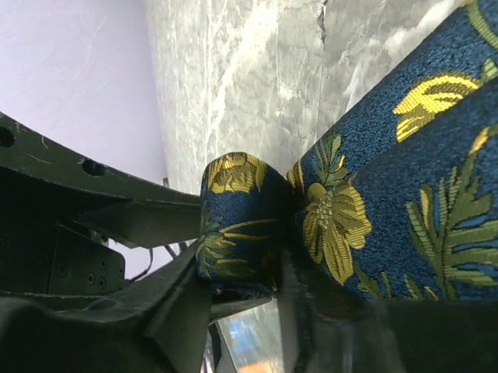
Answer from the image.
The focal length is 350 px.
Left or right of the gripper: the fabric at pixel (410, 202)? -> Right.
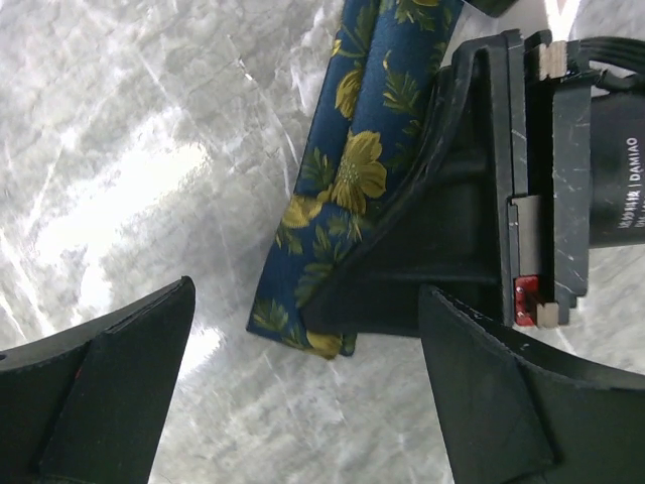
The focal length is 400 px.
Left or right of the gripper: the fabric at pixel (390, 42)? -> Right.
